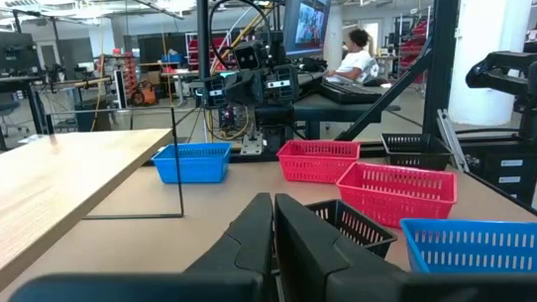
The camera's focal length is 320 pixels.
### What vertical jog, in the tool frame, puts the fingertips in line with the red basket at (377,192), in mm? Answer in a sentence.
The TCP, moving up or down in the end effector's frame to center on the red basket at (377,192), needs to go 150 millimeters down.

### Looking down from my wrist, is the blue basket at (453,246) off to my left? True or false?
false

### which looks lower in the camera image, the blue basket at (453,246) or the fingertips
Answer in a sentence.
The blue basket at (453,246) is lower in the camera image.

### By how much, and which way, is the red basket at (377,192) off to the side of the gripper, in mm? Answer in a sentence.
The horizontal offset in the image from the tool tip to the red basket at (377,192) is 175 millimeters to the right.

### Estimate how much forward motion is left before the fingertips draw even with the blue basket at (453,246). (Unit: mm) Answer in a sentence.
Along the gripper's pointing direction, the blue basket at (453,246) lies ahead of the fingertips by 214 millimeters.

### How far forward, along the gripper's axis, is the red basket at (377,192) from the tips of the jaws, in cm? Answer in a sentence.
Along the gripper's pointing direction, the red basket at (377,192) lies ahead of the fingertips by 30.1 centimeters.

